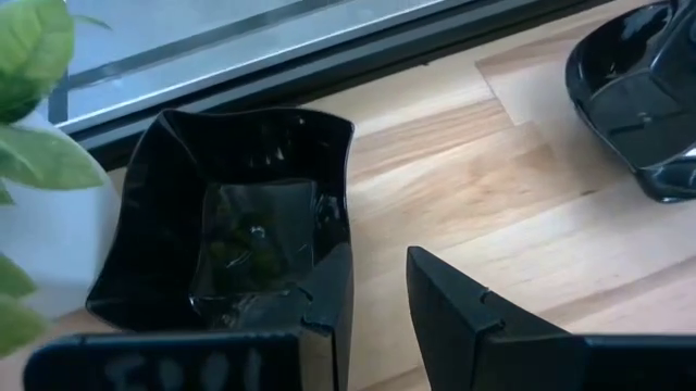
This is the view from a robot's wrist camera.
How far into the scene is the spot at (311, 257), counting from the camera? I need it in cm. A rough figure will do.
15cm
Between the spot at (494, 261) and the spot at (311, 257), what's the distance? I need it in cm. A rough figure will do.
8cm
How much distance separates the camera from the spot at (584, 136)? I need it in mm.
164mm
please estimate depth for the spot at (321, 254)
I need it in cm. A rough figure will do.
15cm
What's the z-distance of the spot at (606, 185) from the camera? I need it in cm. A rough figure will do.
15cm
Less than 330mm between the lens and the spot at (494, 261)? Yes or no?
yes
